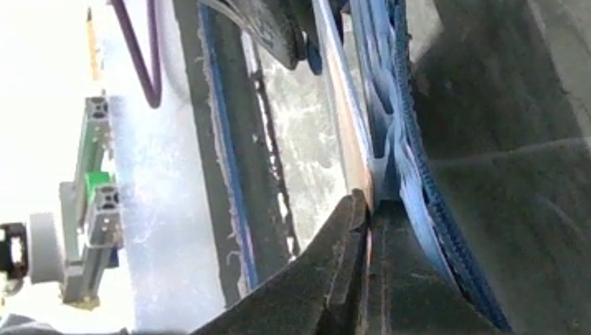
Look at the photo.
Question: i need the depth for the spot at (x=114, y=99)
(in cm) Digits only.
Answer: 86.5

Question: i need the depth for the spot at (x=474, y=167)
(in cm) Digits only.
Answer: 20.4

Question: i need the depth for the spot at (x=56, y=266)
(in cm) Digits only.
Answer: 112.3

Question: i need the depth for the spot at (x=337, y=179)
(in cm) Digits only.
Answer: 29.4

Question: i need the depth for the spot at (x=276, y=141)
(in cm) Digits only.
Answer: 36.1

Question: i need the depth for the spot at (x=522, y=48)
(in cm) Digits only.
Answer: 18.1

